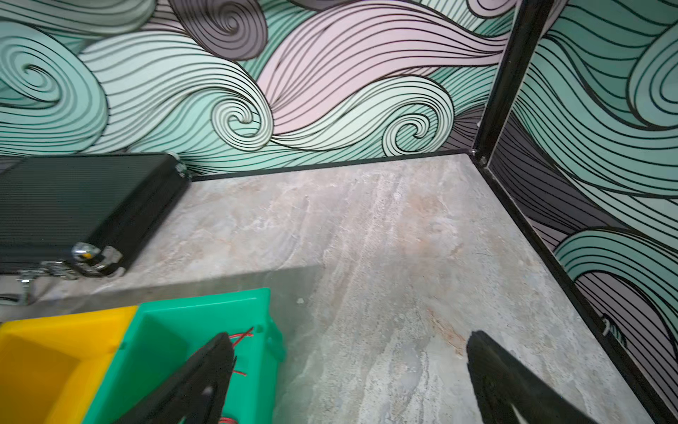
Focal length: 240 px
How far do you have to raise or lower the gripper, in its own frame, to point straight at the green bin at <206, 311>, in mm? Go 89 millimeters down.
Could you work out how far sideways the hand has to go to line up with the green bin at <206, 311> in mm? Something like 129 millimeters left.
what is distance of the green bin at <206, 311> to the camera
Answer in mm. About 218 millimeters from the camera.
